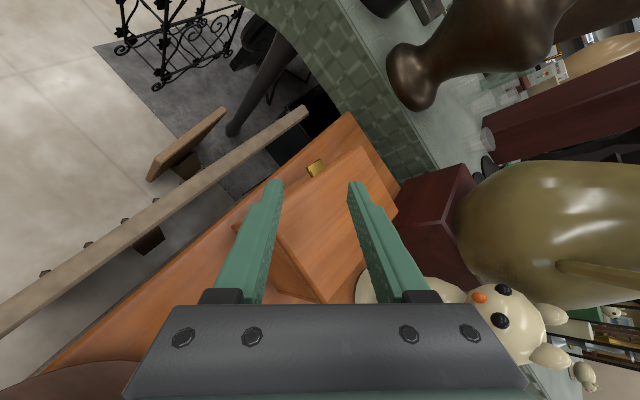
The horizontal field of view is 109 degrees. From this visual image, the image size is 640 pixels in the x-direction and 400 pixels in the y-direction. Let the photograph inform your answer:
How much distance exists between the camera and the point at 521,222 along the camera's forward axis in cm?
26.5

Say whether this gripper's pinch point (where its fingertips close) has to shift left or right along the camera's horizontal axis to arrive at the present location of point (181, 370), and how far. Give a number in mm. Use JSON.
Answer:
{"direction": "left", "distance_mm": 25}

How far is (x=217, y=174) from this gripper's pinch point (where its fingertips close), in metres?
0.190

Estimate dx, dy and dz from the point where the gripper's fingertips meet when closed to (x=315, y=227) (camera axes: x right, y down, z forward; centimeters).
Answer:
(-0.1, 3.5, 6.3)

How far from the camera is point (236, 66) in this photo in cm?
96.2

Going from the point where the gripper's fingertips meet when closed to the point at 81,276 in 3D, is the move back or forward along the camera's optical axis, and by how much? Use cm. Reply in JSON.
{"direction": "forward", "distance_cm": 4.5}

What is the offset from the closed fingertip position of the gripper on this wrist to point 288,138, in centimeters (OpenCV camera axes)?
(-12.8, -25.0, 78.7)

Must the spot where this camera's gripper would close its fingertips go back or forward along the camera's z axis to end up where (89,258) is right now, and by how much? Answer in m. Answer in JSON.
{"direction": "forward", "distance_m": 0.049}

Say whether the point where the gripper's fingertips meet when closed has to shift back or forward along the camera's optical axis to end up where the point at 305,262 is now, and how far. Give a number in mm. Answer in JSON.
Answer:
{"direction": "forward", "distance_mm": 48}

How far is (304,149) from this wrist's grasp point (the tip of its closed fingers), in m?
0.229

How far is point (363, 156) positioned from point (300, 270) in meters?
0.166

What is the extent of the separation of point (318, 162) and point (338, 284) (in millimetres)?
132

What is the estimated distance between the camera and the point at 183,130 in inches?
35.61

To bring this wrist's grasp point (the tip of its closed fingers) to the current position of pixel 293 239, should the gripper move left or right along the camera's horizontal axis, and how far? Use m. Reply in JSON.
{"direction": "left", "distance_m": 0.022}

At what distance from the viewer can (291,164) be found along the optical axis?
1.178 ft

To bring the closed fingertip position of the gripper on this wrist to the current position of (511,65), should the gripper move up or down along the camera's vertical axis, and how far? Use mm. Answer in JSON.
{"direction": "up", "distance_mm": 193}

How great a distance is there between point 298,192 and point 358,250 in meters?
0.097

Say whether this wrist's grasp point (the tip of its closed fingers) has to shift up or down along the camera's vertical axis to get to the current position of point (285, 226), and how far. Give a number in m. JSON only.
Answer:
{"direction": "down", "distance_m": 0.031}

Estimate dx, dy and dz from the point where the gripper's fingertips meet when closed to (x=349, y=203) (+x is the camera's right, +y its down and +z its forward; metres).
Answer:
(0.024, 0.009, -0.007)

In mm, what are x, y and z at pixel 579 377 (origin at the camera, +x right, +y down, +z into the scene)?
(824, 564, 725)
